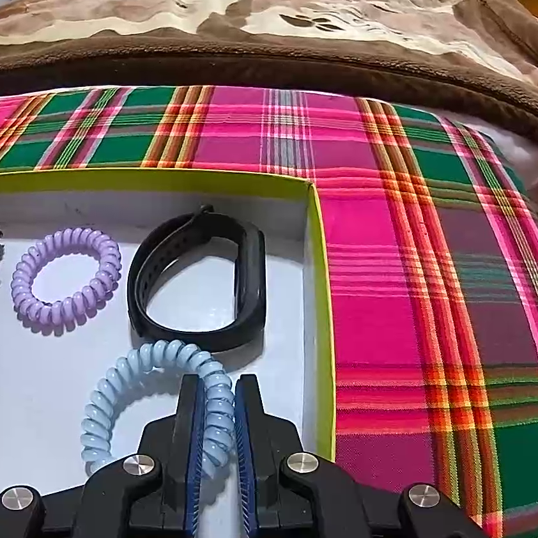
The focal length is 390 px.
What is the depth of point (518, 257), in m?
0.170
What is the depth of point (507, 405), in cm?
12.4
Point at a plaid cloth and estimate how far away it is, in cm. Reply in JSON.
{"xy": [475, 397], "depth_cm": 12.8}
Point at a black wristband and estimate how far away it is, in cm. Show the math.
Position in the image: (177, 236)
Endpoints: (128, 279), (264, 279)
Apparent size = 264 - 128 = 136 px
Physical size ≈ 5.3 cm
Depth = focal length · physical size / apparent size = 390 · 5.3 / 136 = 15.2 cm
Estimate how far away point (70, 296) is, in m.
0.164
